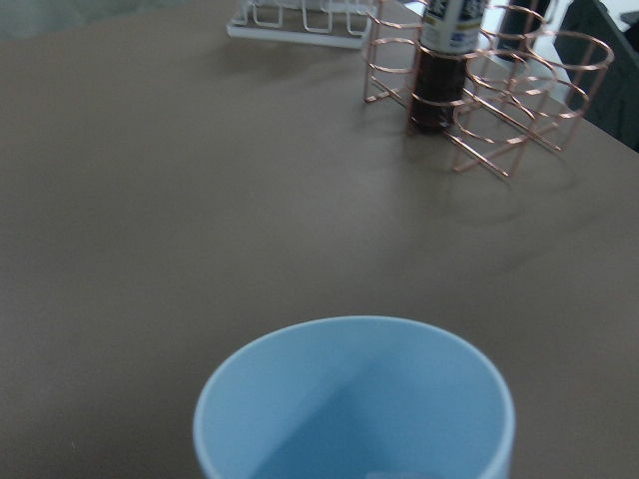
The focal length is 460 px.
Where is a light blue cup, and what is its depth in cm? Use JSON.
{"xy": [351, 396], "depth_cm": 17.0}
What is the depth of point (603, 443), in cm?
29.0
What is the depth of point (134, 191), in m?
0.443
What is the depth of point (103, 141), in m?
0.500
